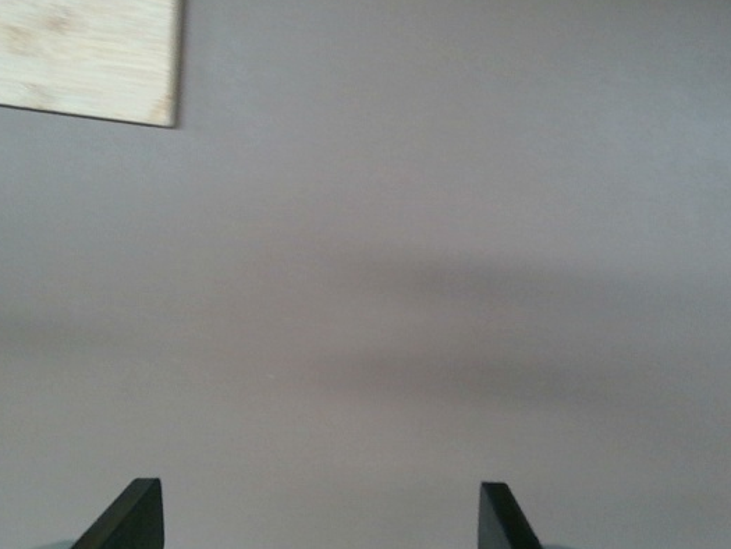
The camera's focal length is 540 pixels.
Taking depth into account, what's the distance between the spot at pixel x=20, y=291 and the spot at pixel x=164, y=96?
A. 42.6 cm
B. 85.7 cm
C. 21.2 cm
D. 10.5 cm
C
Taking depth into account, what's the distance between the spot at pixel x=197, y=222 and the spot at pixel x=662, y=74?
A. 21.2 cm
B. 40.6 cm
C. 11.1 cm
B
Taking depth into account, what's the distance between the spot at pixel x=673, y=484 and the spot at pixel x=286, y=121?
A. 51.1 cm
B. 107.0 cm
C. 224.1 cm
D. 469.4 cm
A
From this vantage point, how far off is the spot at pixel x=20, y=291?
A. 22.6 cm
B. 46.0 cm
B
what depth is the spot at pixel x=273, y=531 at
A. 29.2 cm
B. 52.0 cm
B
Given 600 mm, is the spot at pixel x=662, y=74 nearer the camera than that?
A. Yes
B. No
A
